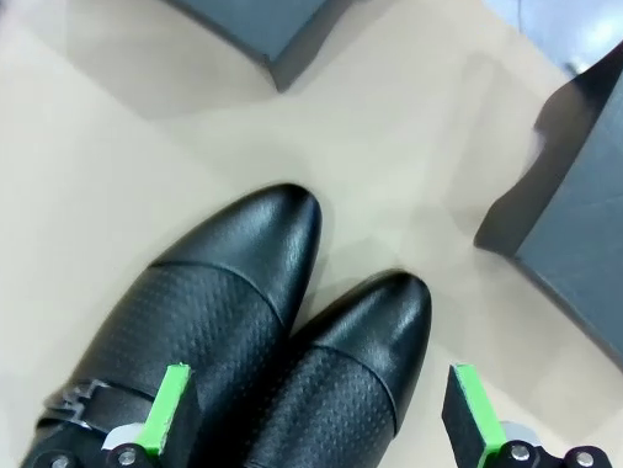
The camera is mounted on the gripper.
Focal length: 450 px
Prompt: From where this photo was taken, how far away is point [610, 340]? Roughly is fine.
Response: 23 centimetres

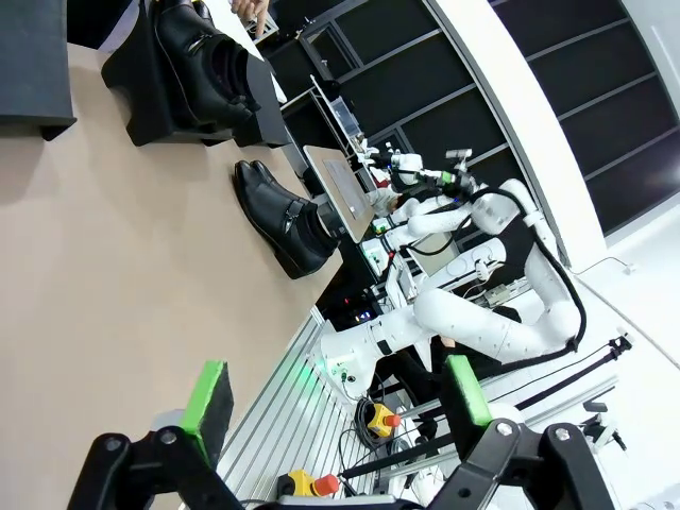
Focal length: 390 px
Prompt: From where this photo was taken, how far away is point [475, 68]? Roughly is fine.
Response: 383 centimetres

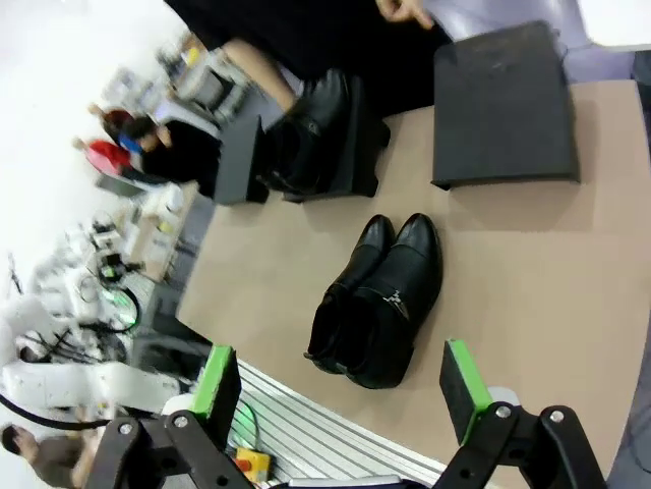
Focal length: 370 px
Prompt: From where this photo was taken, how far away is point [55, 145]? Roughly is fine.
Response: 402 centimetres

